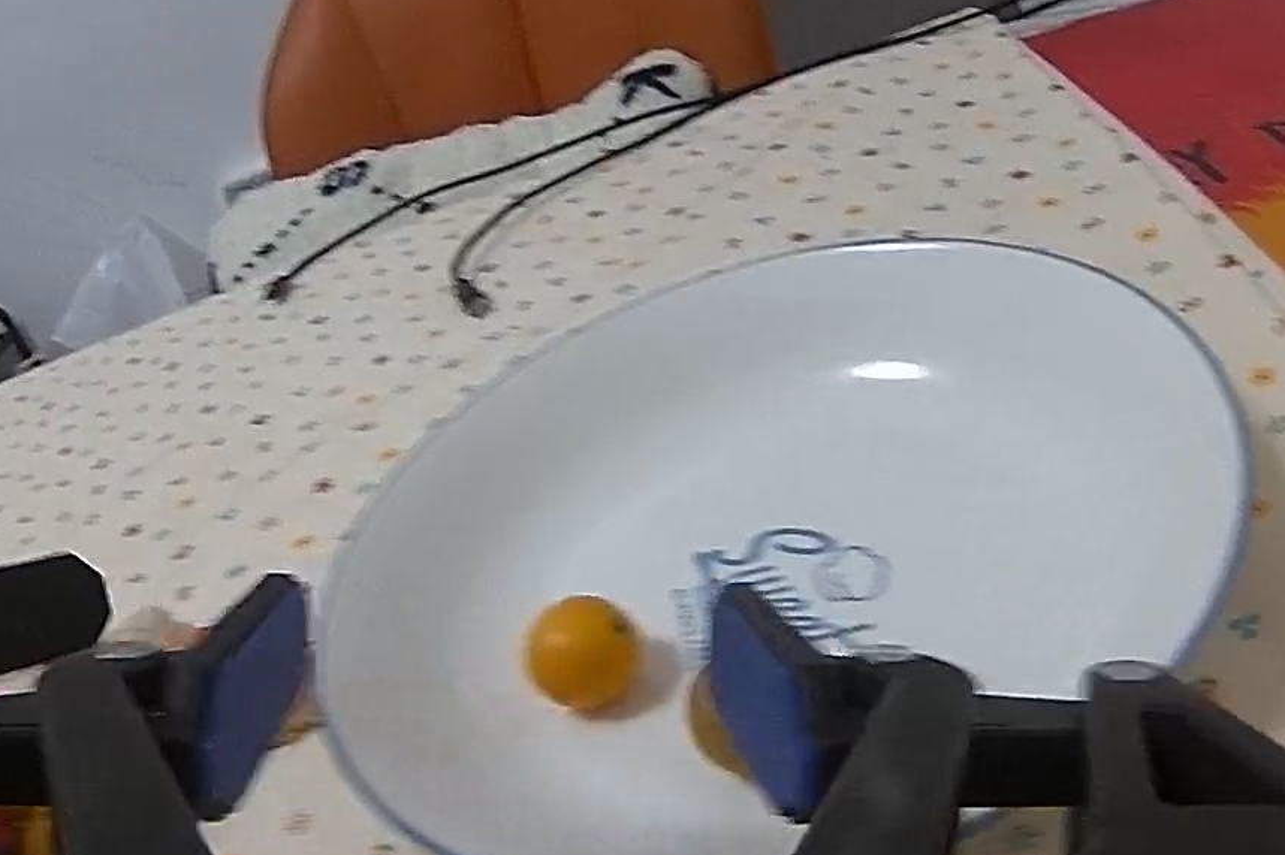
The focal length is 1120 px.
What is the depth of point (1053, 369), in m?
0.246
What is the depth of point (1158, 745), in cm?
7.6
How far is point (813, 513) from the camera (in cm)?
26.6
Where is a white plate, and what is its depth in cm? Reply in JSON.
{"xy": [974, 456], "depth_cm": 25.2}
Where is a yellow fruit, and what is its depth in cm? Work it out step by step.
Location: (584, 652)
Edges: (531, 626), (635, 678)
Size in the image = sqrt((635 - 531)^2 + (678 - 626)^2) = 116 px
Actual size ≈ 2.6 cm
Depth = focal length * actual size / size in the image = 1120 * 2.6 / 116 = 25.1 cm
